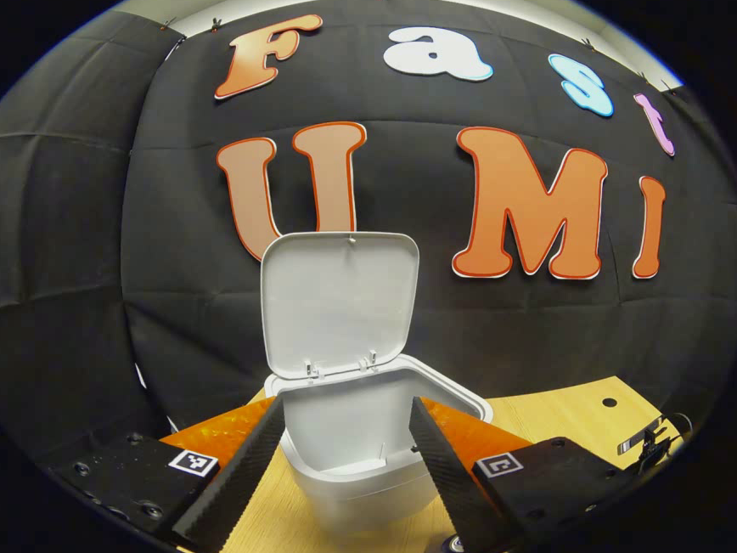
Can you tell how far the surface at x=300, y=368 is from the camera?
35.7 cm.
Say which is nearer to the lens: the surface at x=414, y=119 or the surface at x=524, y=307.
The surface at x=414, y=119.
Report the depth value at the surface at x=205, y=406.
66.9 cm.
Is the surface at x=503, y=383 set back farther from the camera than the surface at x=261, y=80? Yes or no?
Yes.
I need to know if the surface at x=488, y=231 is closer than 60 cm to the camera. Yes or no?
Yes.
